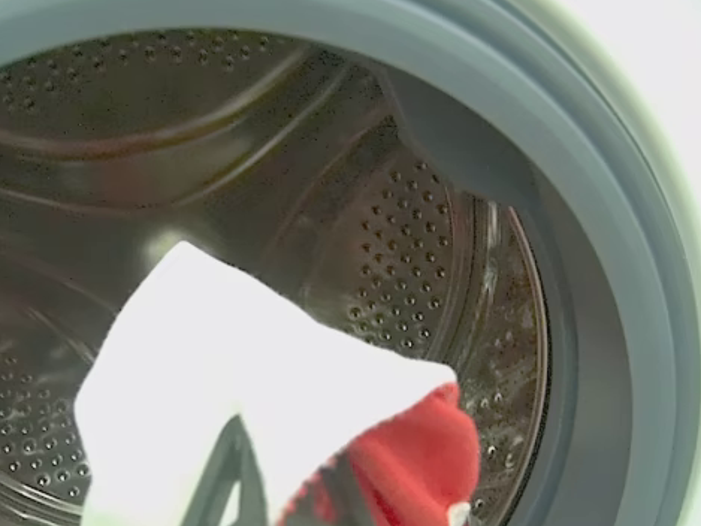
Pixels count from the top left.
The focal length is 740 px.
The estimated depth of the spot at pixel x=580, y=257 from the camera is 22.8 cm.
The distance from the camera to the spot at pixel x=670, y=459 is 23.8 cm.
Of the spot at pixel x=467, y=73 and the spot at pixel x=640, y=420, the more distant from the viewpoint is the spot at pixel x=640, y=420.
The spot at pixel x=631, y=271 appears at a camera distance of 21.9 cm.
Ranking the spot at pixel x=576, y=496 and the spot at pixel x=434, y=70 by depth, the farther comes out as the spot at pixel x=576, y=496.
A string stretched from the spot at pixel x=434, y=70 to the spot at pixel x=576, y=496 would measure 17.4 cm.
